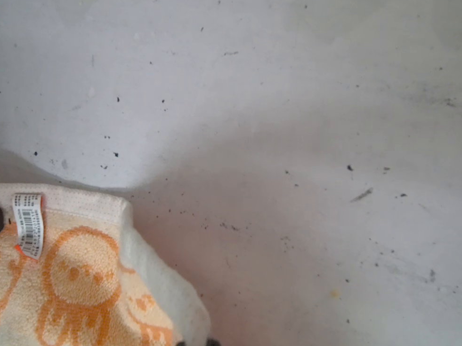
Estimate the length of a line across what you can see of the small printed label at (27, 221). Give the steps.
Actual size ≈ 3.5 cm
Opposite edges: (26, 194), (30, 257)
Size in pixels = √((30 − 26)² + (257 − 194)²) = 63 px
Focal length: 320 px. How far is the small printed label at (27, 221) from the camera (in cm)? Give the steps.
Depth = focal length × actual size / size in pixels = 320 × 3.5 / 63 = 17.8 cm
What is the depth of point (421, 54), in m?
0.149
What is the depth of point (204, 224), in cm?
17.5
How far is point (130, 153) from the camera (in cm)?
17.9
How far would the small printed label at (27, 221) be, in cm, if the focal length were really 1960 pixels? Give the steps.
Depth = focal length × actual size / size in pixels = 1960 × 3.5 / 63 = 108.9 cm
